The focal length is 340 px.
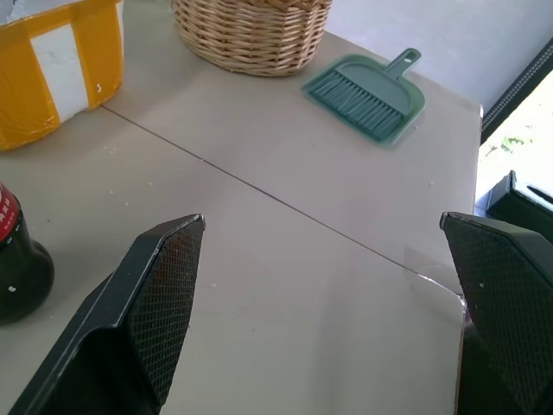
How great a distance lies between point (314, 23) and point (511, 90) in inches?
26.75

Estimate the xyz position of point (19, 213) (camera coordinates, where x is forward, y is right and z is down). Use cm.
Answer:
(18.2, -13.7, 0.4)

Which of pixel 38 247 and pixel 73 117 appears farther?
pixel 73 117

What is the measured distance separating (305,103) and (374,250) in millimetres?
217

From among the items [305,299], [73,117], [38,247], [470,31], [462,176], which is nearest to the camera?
[38,247]

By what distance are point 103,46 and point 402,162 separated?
342mm

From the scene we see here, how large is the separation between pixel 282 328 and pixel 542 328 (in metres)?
0.201

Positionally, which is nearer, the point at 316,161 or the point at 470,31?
the point at 316,161

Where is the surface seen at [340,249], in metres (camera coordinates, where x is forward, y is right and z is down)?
(0.314, 0.062, 0.039)

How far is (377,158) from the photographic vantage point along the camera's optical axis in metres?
0.409

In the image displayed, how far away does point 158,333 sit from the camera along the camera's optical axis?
6.7 centimetres

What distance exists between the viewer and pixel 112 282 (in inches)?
2.52

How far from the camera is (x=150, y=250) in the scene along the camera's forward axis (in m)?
0.071

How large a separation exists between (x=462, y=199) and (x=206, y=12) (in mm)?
363

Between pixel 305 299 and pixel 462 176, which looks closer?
pixel 305 299

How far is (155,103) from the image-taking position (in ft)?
1.216

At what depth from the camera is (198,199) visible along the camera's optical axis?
0.303 m

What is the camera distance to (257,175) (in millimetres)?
342

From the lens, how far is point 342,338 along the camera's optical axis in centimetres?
25.5

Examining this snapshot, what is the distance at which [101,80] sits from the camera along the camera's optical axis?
1.026 ft

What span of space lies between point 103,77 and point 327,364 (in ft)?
1.024

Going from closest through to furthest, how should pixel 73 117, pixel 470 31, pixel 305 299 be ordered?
pixel 305 299 < pixel 73 117 < pixel 470 31

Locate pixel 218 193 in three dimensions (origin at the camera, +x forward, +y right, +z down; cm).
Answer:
(31.4, -5.0, -1.3)
